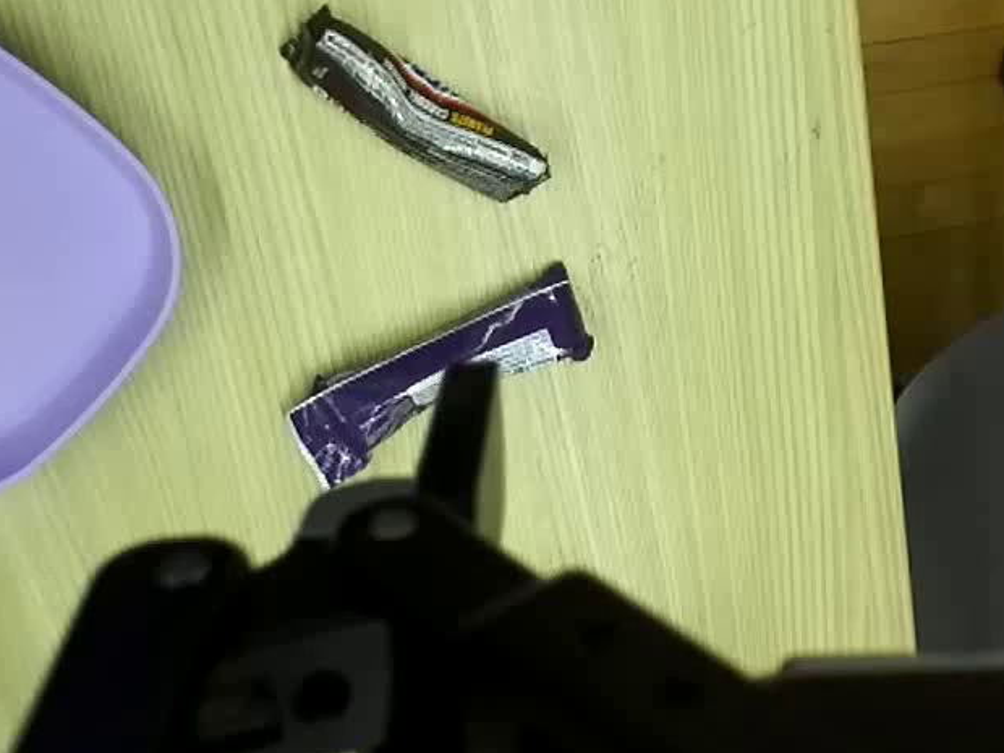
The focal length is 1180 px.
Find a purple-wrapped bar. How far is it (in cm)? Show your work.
Location: (519, 336)
Edge pixels: (299, 446), (576, 305)
Apparent size = √((576 - 299)² + (446 - 305)²) = 311 px
True size ≈ 14.3 cm
Depth = focal length × true size / apparent size = 1180 × 14.3 / 311 = 54.3 cm
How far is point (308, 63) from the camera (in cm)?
50.3
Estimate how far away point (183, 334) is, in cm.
53.4
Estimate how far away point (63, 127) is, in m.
0.50
